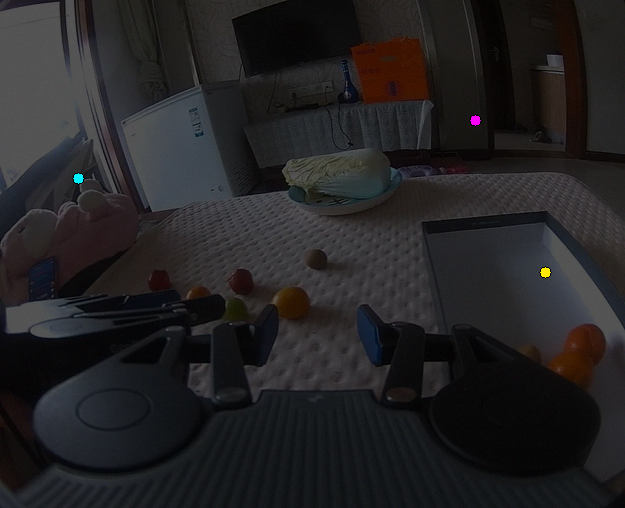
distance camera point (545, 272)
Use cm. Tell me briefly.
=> From the viewpoint of this photo, point (545, 272) is 24 centimetres away.
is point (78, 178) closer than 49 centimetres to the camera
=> No.
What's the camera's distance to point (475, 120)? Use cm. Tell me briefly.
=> The camera sees point (475, 120) at a depth of 177 centimetres.
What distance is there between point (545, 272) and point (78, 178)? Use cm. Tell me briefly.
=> The vector from point (545, 272) to point (78, 178) has a length of 153 centimetres.
